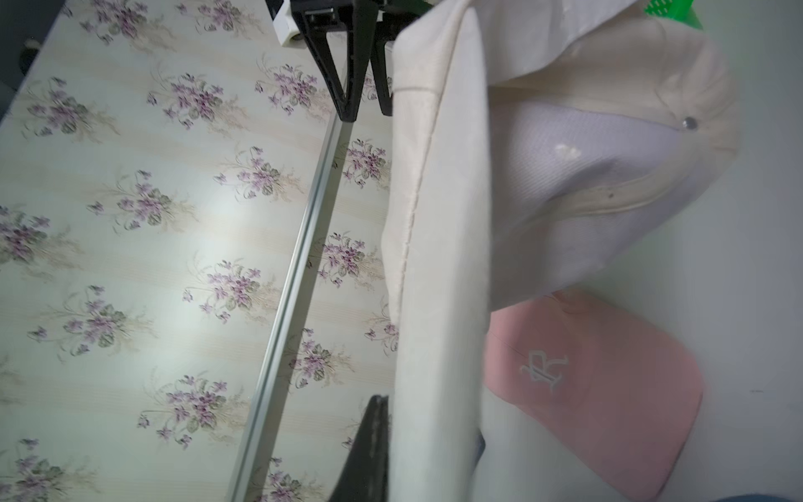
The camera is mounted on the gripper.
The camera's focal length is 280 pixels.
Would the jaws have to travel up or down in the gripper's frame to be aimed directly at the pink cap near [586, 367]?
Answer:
Down.
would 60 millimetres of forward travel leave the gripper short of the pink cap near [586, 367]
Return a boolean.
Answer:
True
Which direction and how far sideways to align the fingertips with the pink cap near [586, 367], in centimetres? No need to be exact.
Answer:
20 centimetres to the right.
